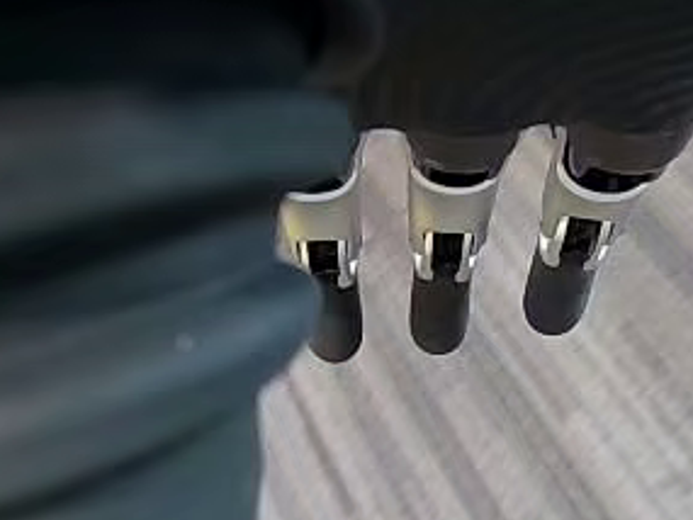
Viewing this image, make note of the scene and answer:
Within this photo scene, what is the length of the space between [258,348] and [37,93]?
24 millimetres

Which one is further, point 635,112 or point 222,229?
point 635,112

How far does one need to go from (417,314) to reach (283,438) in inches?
23.13

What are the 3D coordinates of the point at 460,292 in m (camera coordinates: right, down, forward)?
(0.026, 0.007, 0.164)

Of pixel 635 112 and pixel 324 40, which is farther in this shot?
pixel 635 112

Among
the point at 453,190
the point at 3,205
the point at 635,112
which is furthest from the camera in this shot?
the point at 453,190

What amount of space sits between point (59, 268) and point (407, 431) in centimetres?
63.4

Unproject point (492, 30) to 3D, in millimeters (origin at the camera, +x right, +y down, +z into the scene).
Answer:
(13, -21, 70)

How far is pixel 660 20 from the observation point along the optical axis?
69 millimetres

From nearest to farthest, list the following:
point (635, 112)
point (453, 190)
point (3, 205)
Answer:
point (3, 205) → point (635, 112) → point (453, 190)

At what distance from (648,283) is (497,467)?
0.202 metres

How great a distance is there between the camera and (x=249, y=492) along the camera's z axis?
0.215 ft

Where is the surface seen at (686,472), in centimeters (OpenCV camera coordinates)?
(25.9, 16.0, 52.3)

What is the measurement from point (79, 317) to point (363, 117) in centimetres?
4.1

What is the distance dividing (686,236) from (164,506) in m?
0.628

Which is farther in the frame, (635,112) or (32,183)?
(635,112)

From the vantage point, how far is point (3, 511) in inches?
2.00

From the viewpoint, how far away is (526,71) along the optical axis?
7.5cm

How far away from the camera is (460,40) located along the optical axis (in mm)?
71

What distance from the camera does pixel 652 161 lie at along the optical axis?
0.112 m

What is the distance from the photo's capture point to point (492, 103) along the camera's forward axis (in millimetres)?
80

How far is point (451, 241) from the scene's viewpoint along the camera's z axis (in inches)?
5.82

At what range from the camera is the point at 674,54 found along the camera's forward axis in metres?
0.073
